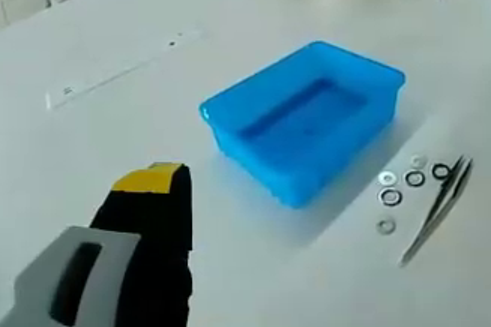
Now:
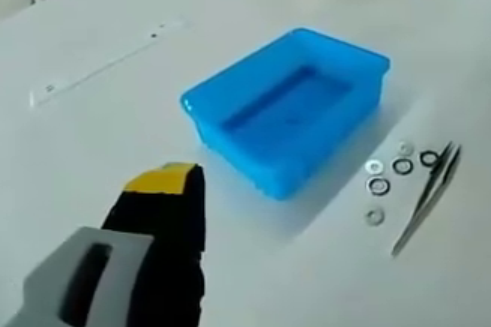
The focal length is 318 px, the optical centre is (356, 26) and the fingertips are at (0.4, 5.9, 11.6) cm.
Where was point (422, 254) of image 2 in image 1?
[433, 262]
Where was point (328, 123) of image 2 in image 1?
[343, 135]
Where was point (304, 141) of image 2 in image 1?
[319, 152]
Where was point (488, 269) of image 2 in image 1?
out of view
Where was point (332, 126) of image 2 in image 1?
[347, 138]
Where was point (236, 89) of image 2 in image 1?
[254, 99]
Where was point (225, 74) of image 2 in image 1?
[244, 84]
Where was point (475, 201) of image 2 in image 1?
[486, 212]
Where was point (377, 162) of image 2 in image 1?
[390, 174]
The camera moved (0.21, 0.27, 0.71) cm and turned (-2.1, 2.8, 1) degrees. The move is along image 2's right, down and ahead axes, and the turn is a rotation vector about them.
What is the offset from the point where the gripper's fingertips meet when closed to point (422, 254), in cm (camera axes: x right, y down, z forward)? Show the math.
In image 1: (433, 262)
Lens distortion: too large to triangulate
Depth by eye ≈ 17.7 cm
Right of the camera ≈ 4.6 cm
Down from the camera ≈ 15.9 cm
From the fingertips = (right, down, depth) - fingertips = (4.6, 15.9, 17.7) - (0.4, 5.9, 11.6) = (4.2, 10.0, 6.1) cm
Between the fingers? no
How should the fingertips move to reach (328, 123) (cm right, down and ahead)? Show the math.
In image 1: (343, 135)
Lens distortion: small
Corrected for the turn = (343, 135) rotated by (2.1, -2.8, -1) degrees = (329, 123)
Parallax in x = 329 - 328 = 1 px, too small to triangulate
Depth by eye ≈ 23.8 cm
Right of the camera ≈ -2.2 cm
Down from the camera ≈ 7.5 cm
From the fingertips = (right, down, depth) - fingertips = (-2.2, 7.5, 23.8) - (0.4, 5.9, 11.6) = (-2.6, 1.6, 12.2) cm
Between the fingers? no
